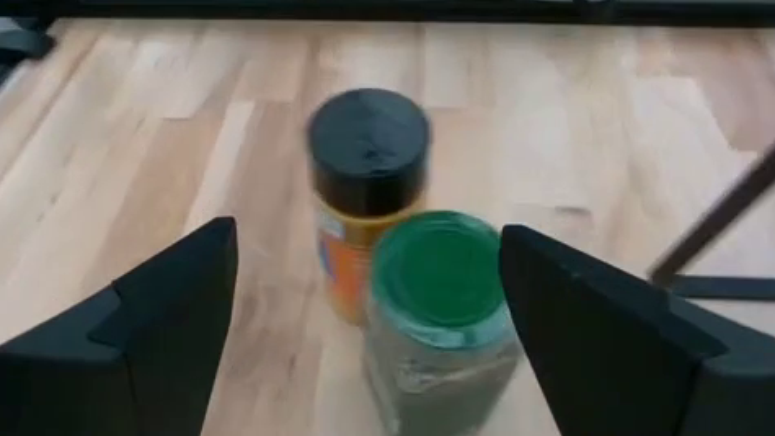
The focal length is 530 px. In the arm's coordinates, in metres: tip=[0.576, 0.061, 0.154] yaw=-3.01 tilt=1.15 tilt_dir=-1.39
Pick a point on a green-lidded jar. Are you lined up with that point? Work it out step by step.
Green-lidded jar: pixel (442, 298)
Spot straight below the gripper: (381, 403)
Error right in the image ≈ 0.019 m
Error up in the image ≈ 0.012 m
Image right, in the arm's axes = (cos(yaw), sin(yaw)) = (cos(-3.01), sin(-3.01)) = (-0.991, -0.131)
Image up, in the arm's axes = (-sin(yaw), cos(yaw)) = (0.131, -0.991)
Move = error right × image right + error up × image up = 0.019 × (-0.991, -0.131) + 0.012 × (0.131, -0.991) = (-0.017, -0.014) m
Target = tip + move = (0.576, 0.061) + (-0.017, -0.014) = (0.559, 0.047) m
Length of the move = √((-0.017)² + (-0.014)²) = 0.022 m
Lined up (within 0.02 m)? 0.022 ≥ 0.02, so no
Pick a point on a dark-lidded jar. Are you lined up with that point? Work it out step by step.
Dark-lidded jar: pixel (369, 185)
Spot straight below the gripper: (381, 403)
Error right in the image ≈ 0.001 m
Error up in the image ≈ 0.053 m
Image right, in the arm's axes = (cos(yaw), sin(yaw)) = (cos(-3.01), sin(-3.01)) = (-0.991, -0.131)
Image up, in the arm's axes = (-sin(yaw), cos(yaw)) = (0.131, -0.991)
Move = error right × image right + error up × image up = 0.001 × (-0.991, -0.131) + 0.053 × (0.131, -0.991) = (0.006, -0.053) m
Target = tip + move = (0.576, 0.061) + (0.006, -0.053) = (0.582, 0.008) m
Length of the move = √(0.006² + (-0.053)²) = 0.053 m
Lined up (within 0.02 m)? 0.053 ≥ 0.02, so no
